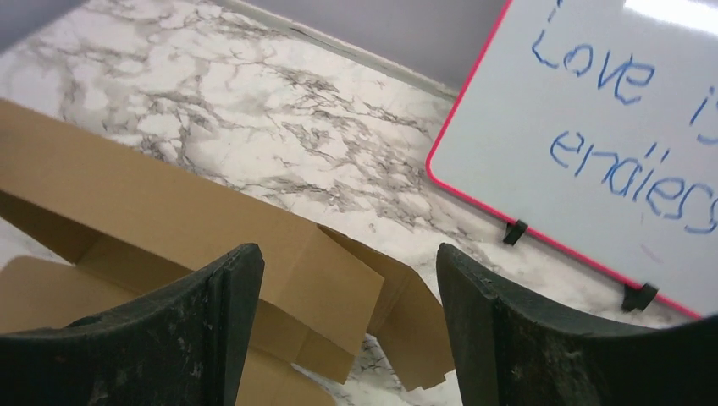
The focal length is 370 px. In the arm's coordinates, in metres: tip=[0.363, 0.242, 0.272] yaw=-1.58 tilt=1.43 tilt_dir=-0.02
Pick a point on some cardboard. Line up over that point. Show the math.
Cardboard: at (125, 213)
Going straight down, the gripper lands at: (339, 309)
Offset right in the picture ~ -0.131 m
Offset up in the picture ~ 0.049 m
Picture right, in the arm's axes = (cos(yaw), sin(yaw)) = (cos(-1.58), sin(-1.58)) = (-0.009, -1.000)
Picture up, in the arm's axes = (-sin(yaw), cos(yaw)) = (1.000, -0.009)
Move = offset right * picture right + offset up * picture up = -0.131 * (-0.009, -1.000) + 0.049 * (1.000, -0.009) = (0.050, 0.131) m
Target = tip + move = (0.363, 0.242) + (0.050, 0.131) = (0.413, 0.373) m
Length of the move = sqrt(0.050**2 + 0.131**2) = 0.140 m
Lined up already (within 0.02 m)? 0.140 >= 0.02, so no
